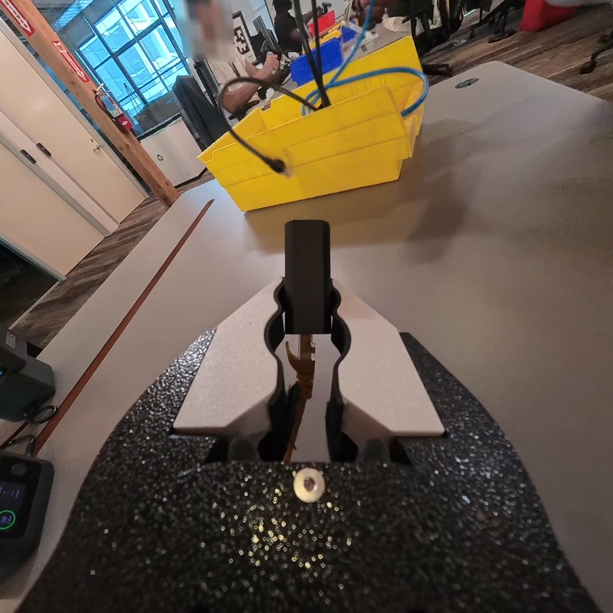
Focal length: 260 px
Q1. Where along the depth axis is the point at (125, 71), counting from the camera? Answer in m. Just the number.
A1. 4.18

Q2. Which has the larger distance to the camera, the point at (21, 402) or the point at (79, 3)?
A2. point at (79, 3)

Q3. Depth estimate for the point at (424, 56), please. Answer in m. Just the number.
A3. 3.32

